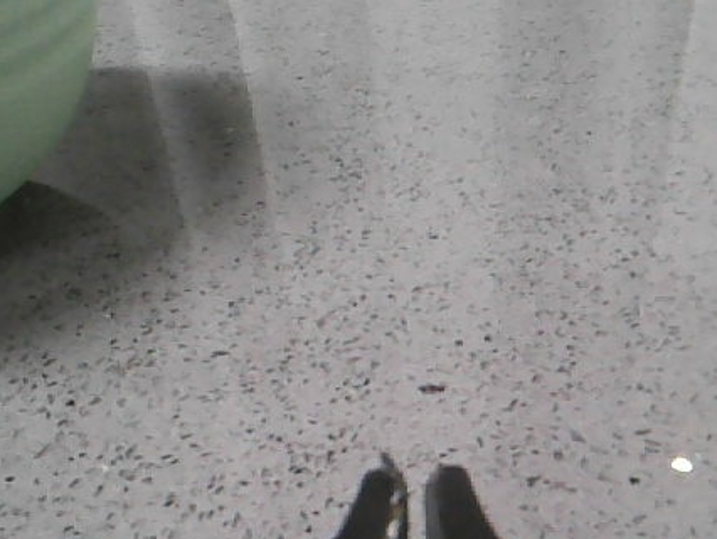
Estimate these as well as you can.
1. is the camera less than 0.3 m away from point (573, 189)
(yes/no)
Yes.
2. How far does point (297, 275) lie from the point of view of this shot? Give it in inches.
9.2
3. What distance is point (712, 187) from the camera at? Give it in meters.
0.255
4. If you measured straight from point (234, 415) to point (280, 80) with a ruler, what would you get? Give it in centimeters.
19.7
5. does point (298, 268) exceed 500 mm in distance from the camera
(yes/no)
No.
